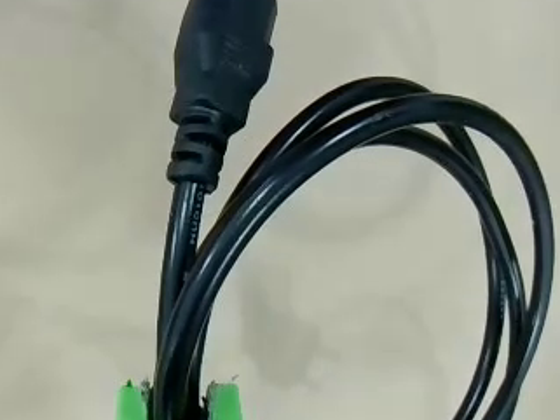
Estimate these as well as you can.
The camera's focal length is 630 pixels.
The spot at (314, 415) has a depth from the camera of 13.2 inches.
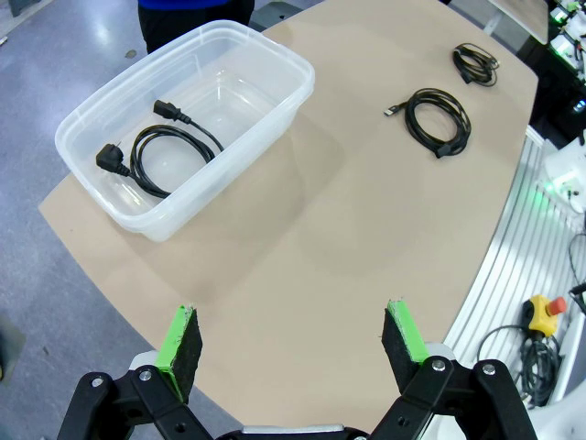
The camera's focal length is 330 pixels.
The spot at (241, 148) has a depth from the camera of 14.5 inches.
